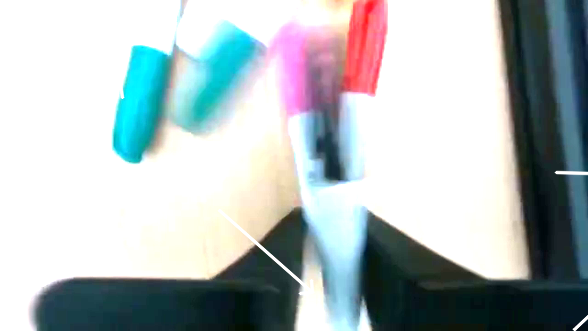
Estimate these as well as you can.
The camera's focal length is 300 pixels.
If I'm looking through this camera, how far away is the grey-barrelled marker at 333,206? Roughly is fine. The grey-barrelled marker at 333,206 sits about 8 cm away.
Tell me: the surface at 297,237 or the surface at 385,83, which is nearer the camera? Going with the surface at 297,237.
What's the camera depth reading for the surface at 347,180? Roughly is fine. Its depth is about 9 cm.
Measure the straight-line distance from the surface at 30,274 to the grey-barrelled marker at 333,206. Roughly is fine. Approximately 10 cm.
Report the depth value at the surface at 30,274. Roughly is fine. That's 10 cm.
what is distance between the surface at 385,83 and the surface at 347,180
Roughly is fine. About 4 cm.
